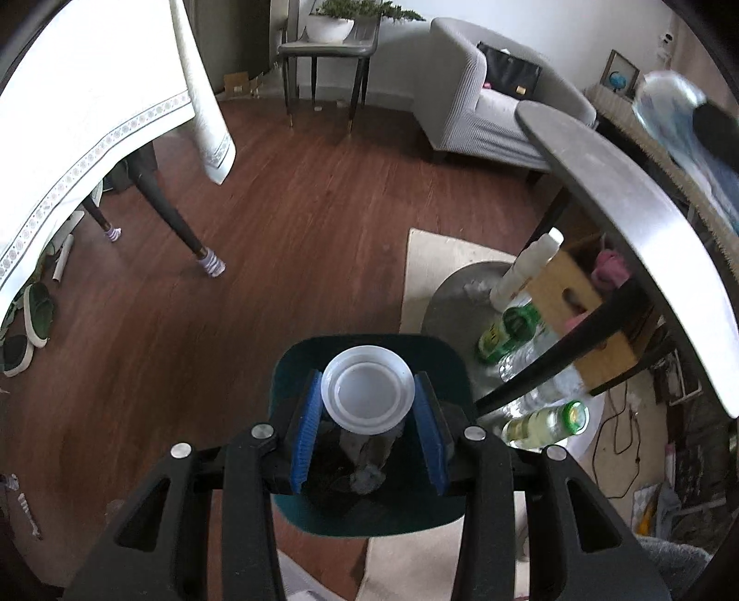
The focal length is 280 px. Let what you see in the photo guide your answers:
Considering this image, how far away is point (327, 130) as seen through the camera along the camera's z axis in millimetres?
1144

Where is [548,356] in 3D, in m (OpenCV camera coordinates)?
(0.183, 0.050, 0.242)

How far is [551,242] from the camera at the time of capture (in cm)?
40.1

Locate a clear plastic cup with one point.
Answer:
[366, 393]

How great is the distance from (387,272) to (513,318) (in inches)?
15.23

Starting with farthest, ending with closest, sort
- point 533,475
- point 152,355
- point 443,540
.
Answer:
point 152,355 > point 443,540 > point 533,475

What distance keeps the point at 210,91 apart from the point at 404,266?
2.017ft

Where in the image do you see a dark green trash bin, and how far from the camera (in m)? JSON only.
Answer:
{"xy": [443, 365], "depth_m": 0.343}

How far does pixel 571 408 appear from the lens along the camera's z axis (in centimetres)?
28.1

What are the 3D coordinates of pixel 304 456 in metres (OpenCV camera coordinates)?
(-0.020, 0.046, 0.078)

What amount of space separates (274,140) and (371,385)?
1.284 meters

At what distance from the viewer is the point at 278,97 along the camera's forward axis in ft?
4.589

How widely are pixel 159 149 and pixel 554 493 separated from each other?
1.755 metres

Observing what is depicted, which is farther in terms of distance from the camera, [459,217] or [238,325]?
[459,217]

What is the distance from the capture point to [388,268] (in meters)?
0.739

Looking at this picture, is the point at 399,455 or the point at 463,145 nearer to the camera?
the point at 399,455

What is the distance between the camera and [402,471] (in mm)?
457

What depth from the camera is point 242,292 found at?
655 mm

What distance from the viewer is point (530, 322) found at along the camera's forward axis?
0.393 m
